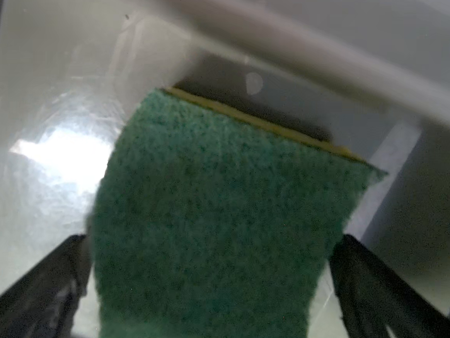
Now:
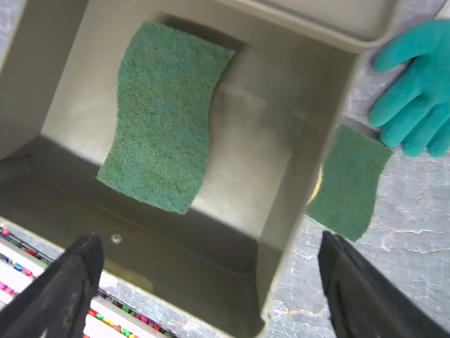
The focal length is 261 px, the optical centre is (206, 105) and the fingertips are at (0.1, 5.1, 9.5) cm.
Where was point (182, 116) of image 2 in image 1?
[256, 319]
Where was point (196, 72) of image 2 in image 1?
[291, 229]
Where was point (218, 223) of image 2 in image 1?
out of view
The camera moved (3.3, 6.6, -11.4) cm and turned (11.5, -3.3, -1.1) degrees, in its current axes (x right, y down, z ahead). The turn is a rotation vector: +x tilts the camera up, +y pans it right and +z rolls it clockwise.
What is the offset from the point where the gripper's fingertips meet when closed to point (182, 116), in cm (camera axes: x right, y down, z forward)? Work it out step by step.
Same point in image 1: (256, 319)
Lens distortion: small
With the camera's turn undone = (256, 319) rotated by (-11.5, 3.3, 1.1) degrees = (279, 431)
Parallax in y = 431 − 116 = 315 px
Pixels from centre = 431 − 105 = 326 px
Depth = (focal length × move down − pixels from centre × move ahead) ÷ parallax = (261 × 6.6 − 326 × (-11.4)) ÷ 315 = (1722.6 − (-3716.4)) ÷ 315 = 5439 ÷ 315 = 17.3 cm
Right of the camera = (x − centre x) × depth ÷ focal length = (182 − 206) × 17.3 ÷ 261 = -1.6 cm
Down from the camera = (y − centre y) × depth ÷ focal length = (116 − 105) × 17.3 ÷ 261 = 0.7 cm
Offset = (right, down, depth) − fingertips = (-1.6, 0.7, 17.3) − (0.1, 5.1, 9.5) = (-1.7, -4.4, 7.8) cm
Is that point where the fingertips would close? no
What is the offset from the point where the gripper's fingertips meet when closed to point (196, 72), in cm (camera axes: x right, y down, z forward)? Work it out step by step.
Same point in image 1: (291, 229)
Lens distortion: small
With the camera's turn undone = (291, 229) rotated by (-11.5, 3.3, 1.1) degrees = (317, 307)
Parallax in y = 307 − 72 = 235 px
Pixels from centre = 307 − 105 = 202 px
Depth = (focal length × move down − pixels from centre × move ahead) ÷ parallax = (261 × 6.6 − 202 × (-11.4)) ÷ 235 = (1722.6 − (-2302.8)) ÷ 235 = 4025.4 ÷ 235 = 17.1 cm
Right of the camera ≈ -0.7 cm
Down from the camera ≈ -2.0 cm
Offset = (right, down, depth) − fingertips = (-0.7, -2.0, 17.1) − (0.1, 5.1, 9.5) = (-0.8, -7.1, 7.6) cm
Is that point where the fingertips would close? no
